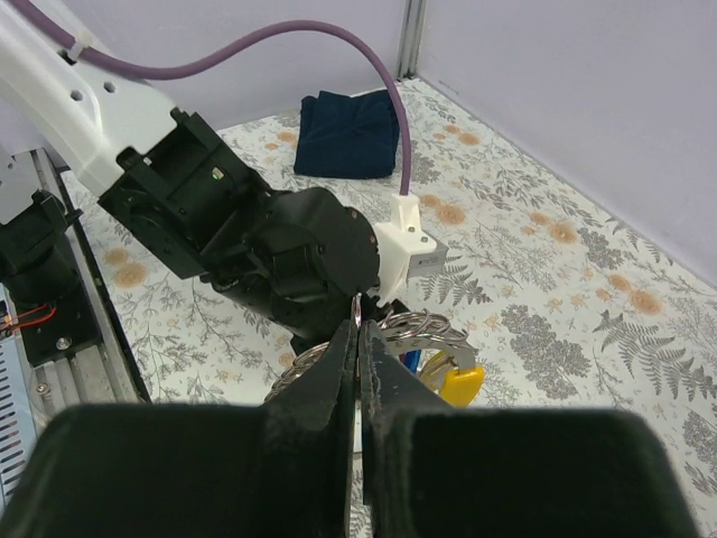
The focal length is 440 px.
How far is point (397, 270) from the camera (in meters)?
0.348

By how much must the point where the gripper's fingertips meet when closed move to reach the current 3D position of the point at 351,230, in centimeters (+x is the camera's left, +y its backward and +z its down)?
(0.6, -11.7, -4.5)

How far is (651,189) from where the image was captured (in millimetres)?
661

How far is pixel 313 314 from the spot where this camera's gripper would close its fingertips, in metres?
0.169

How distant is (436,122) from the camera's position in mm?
835

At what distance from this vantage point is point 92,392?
1.469 feet

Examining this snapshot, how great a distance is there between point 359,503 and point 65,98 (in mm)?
251

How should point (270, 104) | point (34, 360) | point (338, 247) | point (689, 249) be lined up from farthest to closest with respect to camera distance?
point (270, 104) > point (689, 249) > point (34, 360) > point (338, 247)

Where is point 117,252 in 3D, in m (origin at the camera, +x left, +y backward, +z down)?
(0.320, -0.569, -0.028)

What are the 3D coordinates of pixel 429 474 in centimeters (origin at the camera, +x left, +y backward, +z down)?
(-0.5, -3.1, 1.4)

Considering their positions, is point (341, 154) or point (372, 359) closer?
point (372, 359)

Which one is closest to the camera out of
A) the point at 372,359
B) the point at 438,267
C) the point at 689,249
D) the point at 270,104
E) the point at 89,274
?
the point at 372,359

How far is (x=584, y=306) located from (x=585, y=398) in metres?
0.136

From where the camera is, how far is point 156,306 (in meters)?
0.521

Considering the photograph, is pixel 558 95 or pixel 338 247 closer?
pixel 338 247

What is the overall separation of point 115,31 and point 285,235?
604 mm

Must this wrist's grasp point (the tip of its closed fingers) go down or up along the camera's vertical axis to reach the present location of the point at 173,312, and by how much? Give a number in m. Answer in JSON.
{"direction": "down", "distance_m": 0.026}

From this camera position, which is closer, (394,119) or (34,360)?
(34,360)

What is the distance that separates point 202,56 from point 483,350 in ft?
2.141

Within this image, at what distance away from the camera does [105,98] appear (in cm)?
23.8

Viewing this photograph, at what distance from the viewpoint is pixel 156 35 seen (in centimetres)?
67.3

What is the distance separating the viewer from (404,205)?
0.374m

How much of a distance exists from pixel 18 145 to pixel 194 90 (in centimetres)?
28.3

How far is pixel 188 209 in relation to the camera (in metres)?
0.257

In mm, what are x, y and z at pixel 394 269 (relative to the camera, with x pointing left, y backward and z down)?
(-26, -350, -4)

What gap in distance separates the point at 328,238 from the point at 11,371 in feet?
1.379

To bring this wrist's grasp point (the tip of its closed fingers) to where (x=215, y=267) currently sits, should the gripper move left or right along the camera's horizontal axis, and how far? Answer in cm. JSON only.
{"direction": "left", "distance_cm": 9.4}
